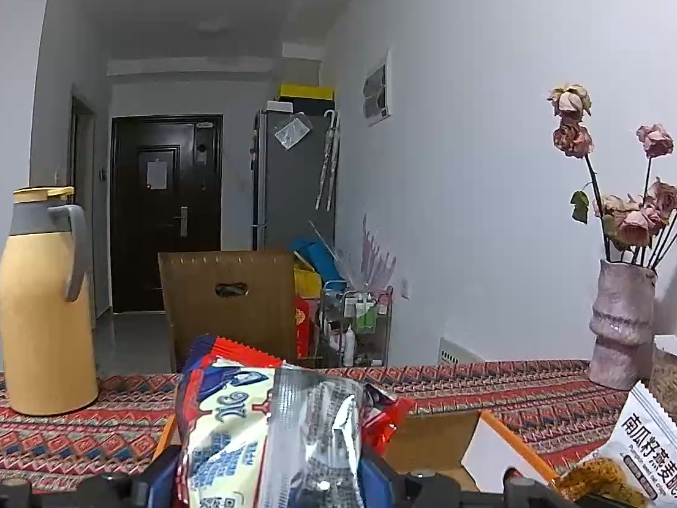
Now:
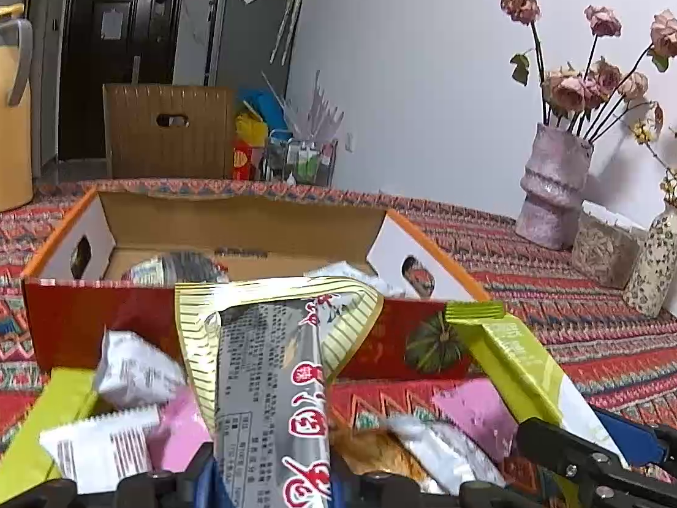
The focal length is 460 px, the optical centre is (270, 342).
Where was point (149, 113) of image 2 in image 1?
[207, 282]
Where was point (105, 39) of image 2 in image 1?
[152, 189]
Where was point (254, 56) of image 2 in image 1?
[300, 204]
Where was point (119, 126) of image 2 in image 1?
[178, 298]
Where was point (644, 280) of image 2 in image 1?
out of view
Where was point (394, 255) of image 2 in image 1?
[493, 464]
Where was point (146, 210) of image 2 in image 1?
hidden
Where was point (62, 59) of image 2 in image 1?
[112, 210]
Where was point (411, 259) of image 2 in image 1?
[512, 469]
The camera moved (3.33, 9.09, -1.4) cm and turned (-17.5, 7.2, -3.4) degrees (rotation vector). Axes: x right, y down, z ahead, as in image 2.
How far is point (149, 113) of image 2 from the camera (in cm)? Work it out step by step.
Same point in image 1: (207, 282)
Lens distortion: too large to triangulate
Depth by eye ≈ 112.3 cm
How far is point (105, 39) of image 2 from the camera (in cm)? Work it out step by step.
Same point in image 1: (152, 189)
Lens distortion: too large to triangulate
Depth by eye ≈ 368.8 cm
